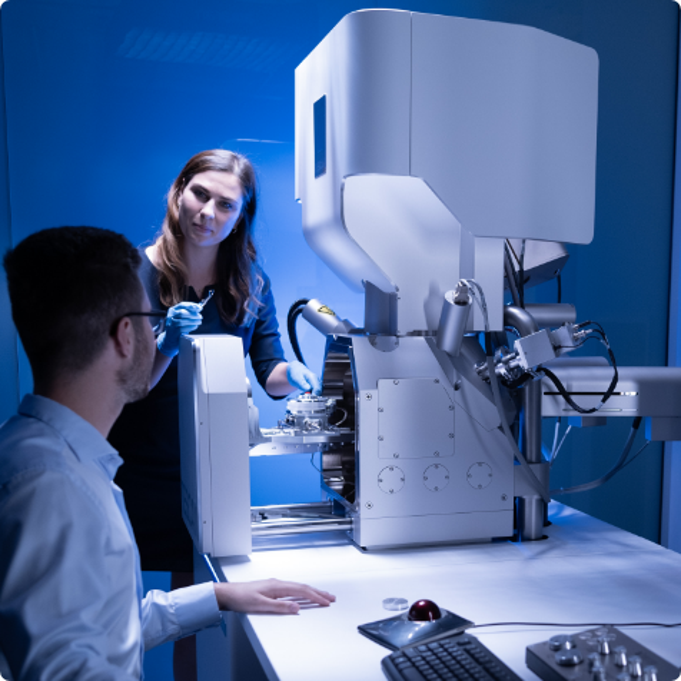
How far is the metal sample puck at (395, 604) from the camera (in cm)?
109.0
